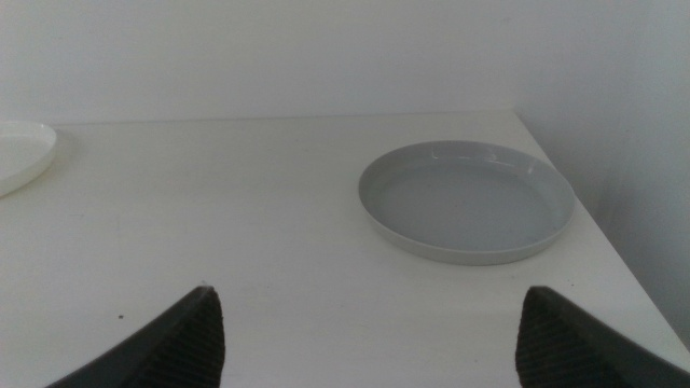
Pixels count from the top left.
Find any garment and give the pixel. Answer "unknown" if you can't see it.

unknown

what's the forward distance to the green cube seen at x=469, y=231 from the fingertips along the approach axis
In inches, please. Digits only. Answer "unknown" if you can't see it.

unknown

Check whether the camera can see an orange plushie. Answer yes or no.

no

